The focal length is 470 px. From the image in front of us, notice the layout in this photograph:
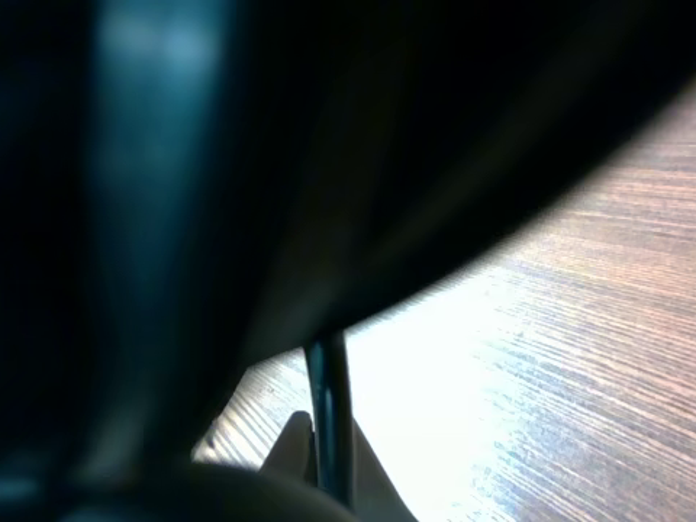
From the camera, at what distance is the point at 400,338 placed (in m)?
0.32

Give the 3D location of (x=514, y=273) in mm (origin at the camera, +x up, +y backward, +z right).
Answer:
(-8, -311, 108)

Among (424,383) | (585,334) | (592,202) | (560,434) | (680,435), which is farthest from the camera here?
(592,202)

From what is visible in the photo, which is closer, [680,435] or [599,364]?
[680,435]

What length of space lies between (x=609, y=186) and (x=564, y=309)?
101mm

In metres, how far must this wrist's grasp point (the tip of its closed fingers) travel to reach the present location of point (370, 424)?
0.21

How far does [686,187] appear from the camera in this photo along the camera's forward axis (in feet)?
0.95

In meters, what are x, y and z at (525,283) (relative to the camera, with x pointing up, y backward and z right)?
(-0.014, -0.301, 0.111)

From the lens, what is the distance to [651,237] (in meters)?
0.28

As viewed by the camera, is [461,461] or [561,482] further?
[461,461]

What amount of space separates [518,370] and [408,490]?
0.09 meters

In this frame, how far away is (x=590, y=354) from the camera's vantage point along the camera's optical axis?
0.25 metres

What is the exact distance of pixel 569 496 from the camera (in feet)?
0.71

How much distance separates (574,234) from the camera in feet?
1.01

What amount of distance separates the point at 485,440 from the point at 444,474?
0.03 m

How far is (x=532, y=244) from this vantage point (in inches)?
12.53

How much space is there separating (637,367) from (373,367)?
14.9 centimetres

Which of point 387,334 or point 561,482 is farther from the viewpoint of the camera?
point 387,334

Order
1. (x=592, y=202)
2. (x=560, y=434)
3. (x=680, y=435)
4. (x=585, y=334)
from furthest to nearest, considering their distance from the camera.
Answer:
1. (x=592, y=202)
2. (x=585, y=334)
3. (x=560, y=434)
4. (x=680, y=435)

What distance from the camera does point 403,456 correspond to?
0.872 ft

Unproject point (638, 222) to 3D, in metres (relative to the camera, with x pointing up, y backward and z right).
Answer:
(0.023, -0.291, 0.175)

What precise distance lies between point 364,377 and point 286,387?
63mm

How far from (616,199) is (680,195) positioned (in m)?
0.03

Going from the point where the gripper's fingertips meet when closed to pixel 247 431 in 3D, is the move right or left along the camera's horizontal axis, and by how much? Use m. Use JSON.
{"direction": "left", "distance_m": 0.067}

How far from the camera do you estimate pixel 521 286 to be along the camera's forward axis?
0.30 m

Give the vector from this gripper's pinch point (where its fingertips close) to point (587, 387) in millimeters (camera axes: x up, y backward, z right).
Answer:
(-30, -149, 126)

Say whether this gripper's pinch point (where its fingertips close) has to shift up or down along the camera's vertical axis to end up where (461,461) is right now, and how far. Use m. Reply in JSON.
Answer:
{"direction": "down", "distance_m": 0.070}
